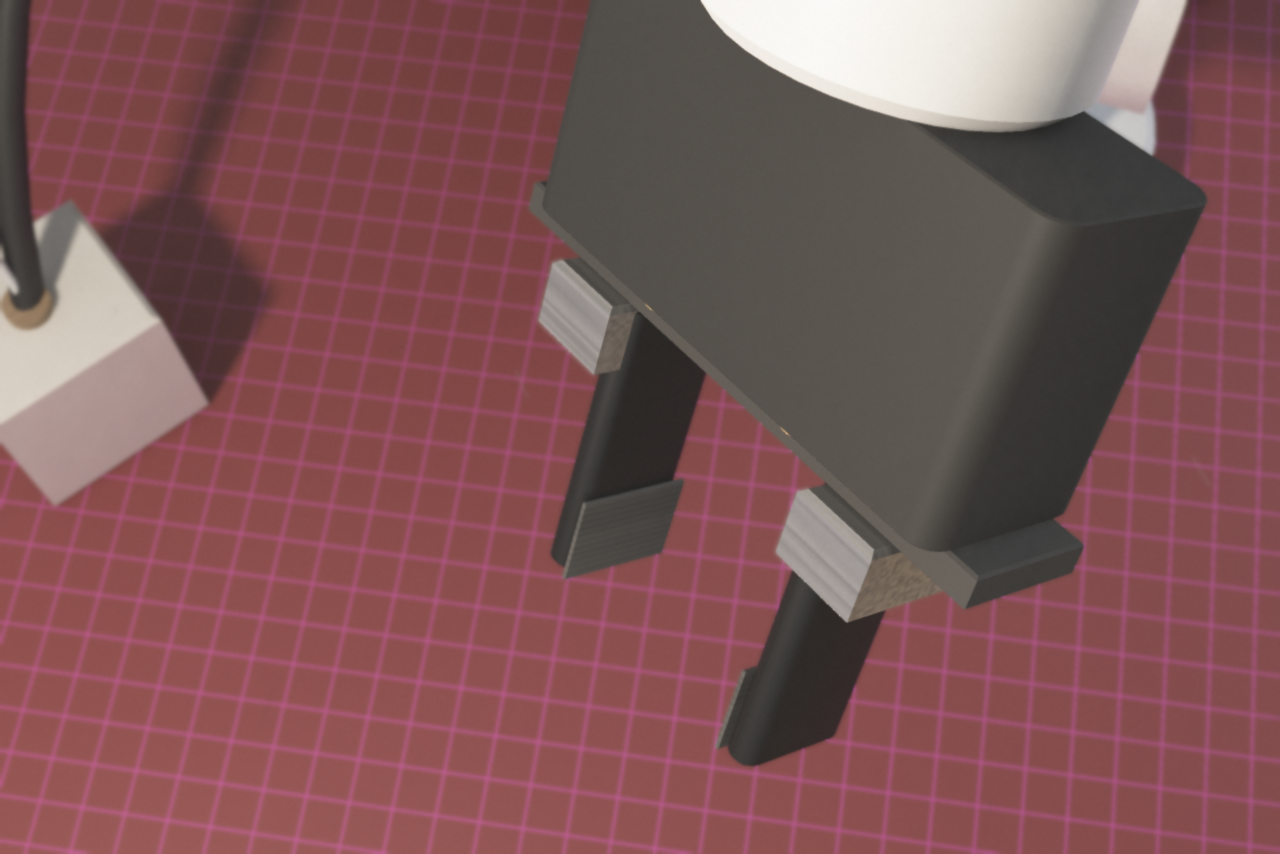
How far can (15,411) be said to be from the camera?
63.2cm

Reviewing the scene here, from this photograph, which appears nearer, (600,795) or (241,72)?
(600,795)

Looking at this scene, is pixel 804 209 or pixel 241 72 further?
pixel 241 72

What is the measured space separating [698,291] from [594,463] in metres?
0.050

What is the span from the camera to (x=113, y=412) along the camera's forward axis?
2.199 feet

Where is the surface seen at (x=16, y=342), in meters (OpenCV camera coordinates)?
(-0.212, -0.029, 0.641)

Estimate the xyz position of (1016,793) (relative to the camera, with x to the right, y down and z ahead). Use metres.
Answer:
(0.128, 0.125, 0.641)

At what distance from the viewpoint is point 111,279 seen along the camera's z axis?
0.650 meters

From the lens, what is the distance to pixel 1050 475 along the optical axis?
0.853 ft

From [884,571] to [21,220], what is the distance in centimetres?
44.0

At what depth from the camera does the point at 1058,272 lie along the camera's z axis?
0.757 ft

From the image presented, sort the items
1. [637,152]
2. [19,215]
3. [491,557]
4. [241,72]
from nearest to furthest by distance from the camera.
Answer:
1. [637,152]
2. [19,215]
3. [491,557]
4. [241,72]

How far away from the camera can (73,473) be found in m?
0.684

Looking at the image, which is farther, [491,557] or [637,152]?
[491,557]

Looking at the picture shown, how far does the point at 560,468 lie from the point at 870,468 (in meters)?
0.442

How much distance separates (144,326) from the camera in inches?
25.34

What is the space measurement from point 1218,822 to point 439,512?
0.958 ft

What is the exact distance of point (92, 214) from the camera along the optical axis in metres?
0.746

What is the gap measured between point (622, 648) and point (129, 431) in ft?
0.644

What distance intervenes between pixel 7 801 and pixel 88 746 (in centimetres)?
3.2

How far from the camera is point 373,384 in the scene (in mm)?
711

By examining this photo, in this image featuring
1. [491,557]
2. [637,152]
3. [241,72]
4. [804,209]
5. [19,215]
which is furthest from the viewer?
[241,72]

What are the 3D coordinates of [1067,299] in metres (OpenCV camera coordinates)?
(0.053, -0.016, 0.235)
